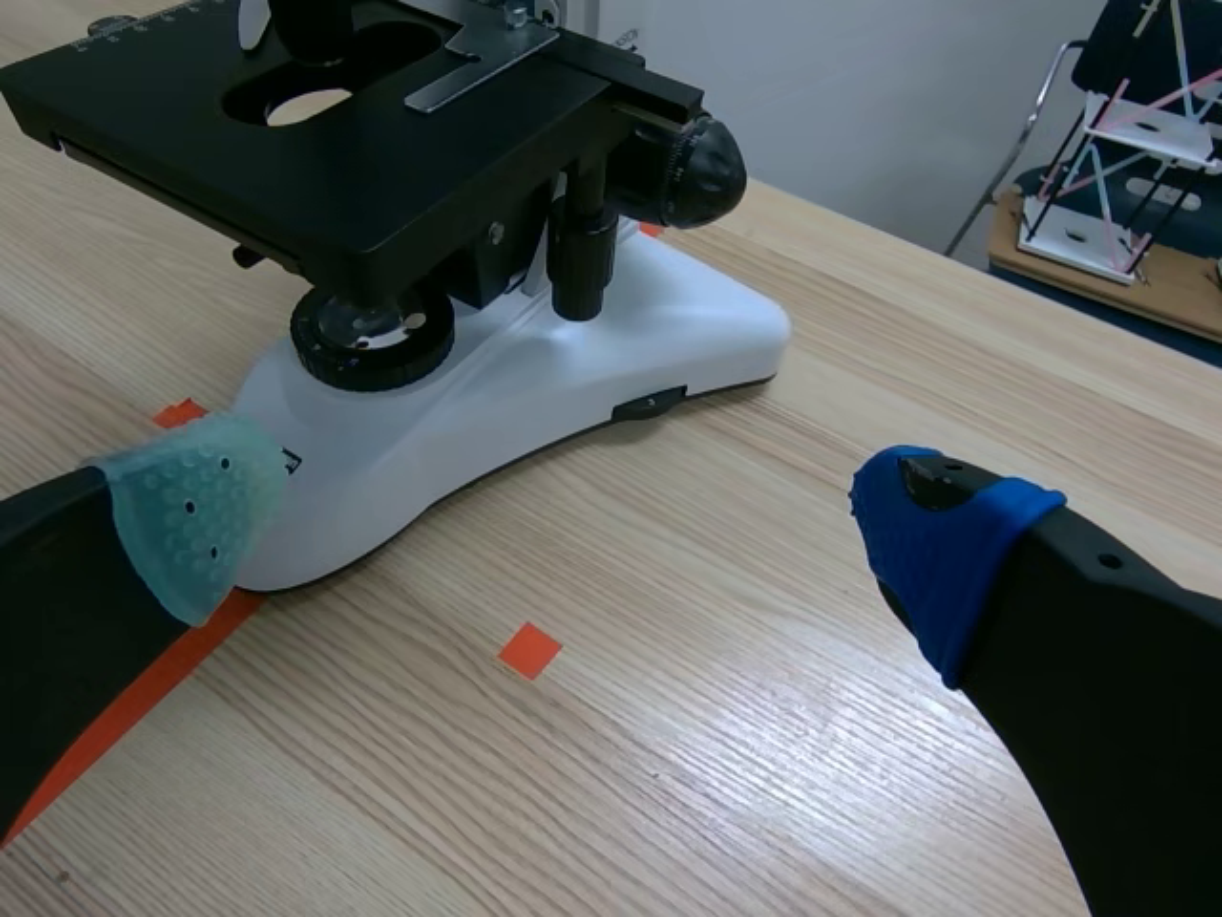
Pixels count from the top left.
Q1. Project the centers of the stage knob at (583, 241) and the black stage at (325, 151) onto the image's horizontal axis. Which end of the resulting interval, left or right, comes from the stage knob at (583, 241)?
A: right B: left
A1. A

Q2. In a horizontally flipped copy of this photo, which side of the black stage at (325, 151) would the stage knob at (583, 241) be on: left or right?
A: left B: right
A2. A

